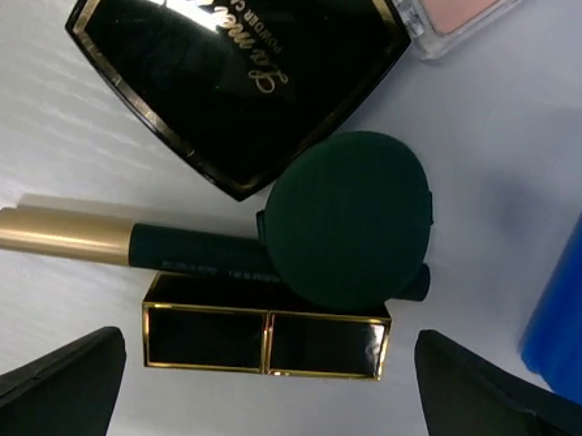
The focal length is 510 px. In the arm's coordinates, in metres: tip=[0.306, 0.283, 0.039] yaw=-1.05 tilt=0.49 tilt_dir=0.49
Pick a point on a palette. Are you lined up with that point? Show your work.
Palette: pixel (451, 1)
Going straight down, the gripper lands at: (267, 333)
Error right in the image ≈ 0.050 m
Error up in the image ≈ 0.090 m
Image right, in the arm's axes = (cos(yaw), sin(yaw)) = (cos(-1.05), sin(-1.05)) = (0.498, -0.867)
Image up, in the arm's axes = (-sin(yaw), cos(yaw)) = (0.867, 0.498)
Move = error right × image right + error up × image up = 0.050 × (0.498, -0.867) + 0.090 × (0.867, 0.498) = (0.103, 0.001) m
Goal = tip + move = (0.306, 0.283) + (0.103, 0.001) = (0.409, 0.284) m
Distance to move = √(0.103² + 0.001²) = 0.103 m
Lined up (within 0.02 m)? 0.103 ≥ 0.02, so no
